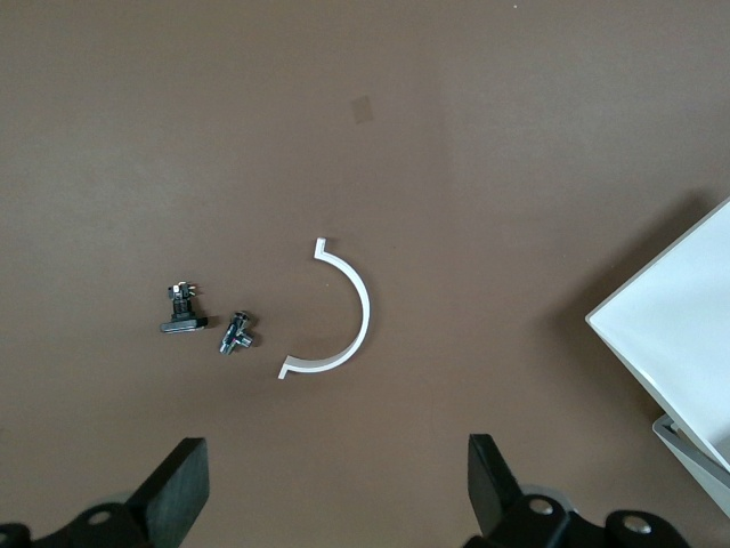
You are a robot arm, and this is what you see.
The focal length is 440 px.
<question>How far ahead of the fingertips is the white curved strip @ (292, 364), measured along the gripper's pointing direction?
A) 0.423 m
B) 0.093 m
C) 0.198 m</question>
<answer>A</answer>
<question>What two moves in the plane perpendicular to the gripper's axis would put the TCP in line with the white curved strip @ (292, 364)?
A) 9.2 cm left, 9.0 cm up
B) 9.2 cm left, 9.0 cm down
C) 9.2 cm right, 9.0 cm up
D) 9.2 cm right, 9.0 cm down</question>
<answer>B</answer>
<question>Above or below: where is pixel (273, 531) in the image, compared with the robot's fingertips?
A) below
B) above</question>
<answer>A</answer>
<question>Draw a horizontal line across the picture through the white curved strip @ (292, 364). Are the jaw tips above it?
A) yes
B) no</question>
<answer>B</answer>
